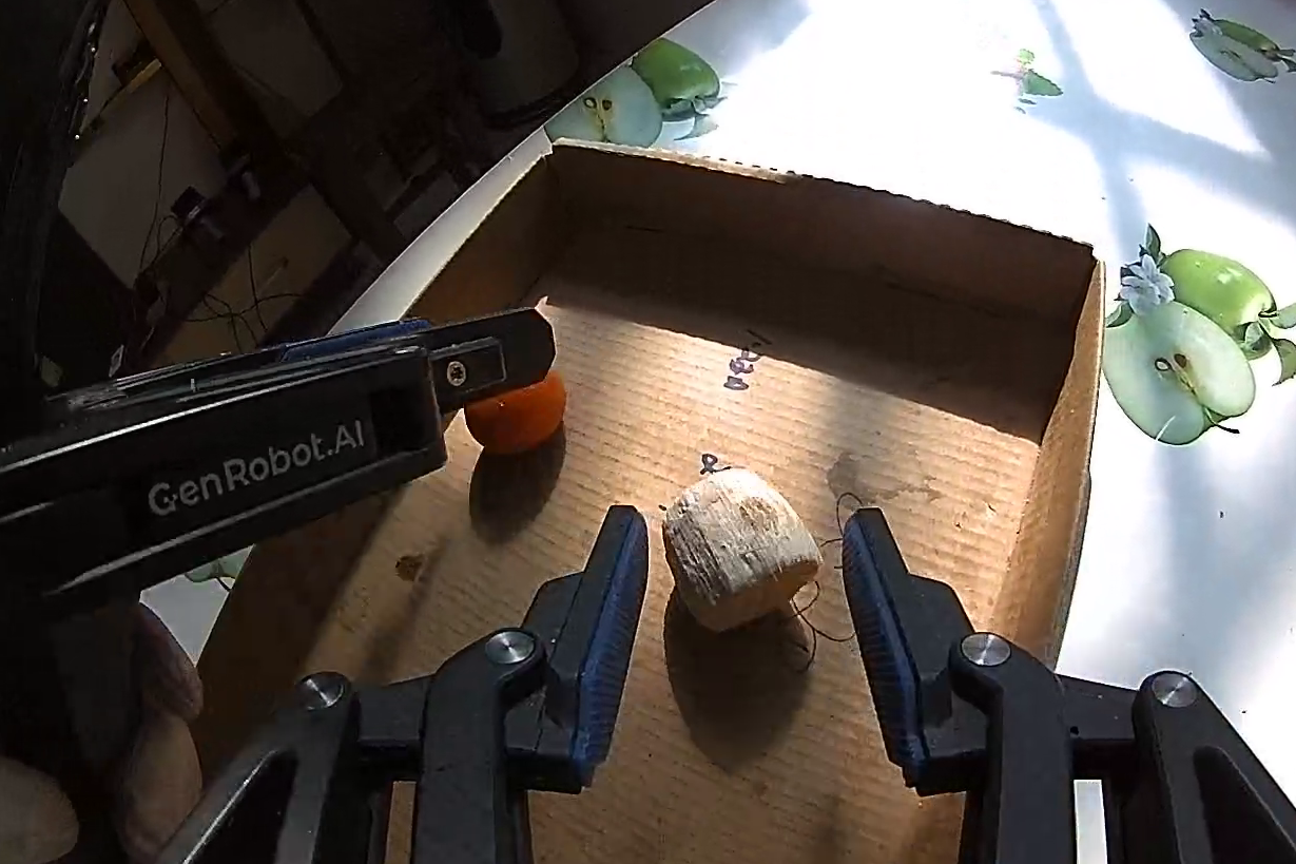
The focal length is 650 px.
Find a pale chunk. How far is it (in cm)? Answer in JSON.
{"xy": [740, 554], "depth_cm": 13.4}
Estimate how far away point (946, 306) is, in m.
0.20
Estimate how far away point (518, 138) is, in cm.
170.5
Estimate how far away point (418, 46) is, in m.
1.51
